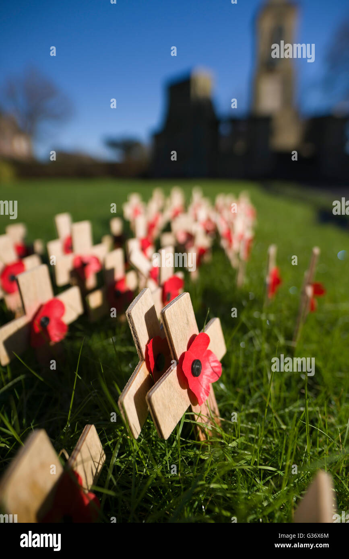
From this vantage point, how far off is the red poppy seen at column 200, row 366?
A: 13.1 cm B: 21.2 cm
B
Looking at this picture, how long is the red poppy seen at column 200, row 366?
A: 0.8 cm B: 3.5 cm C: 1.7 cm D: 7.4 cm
B
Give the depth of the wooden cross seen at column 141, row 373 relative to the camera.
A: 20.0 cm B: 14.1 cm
A
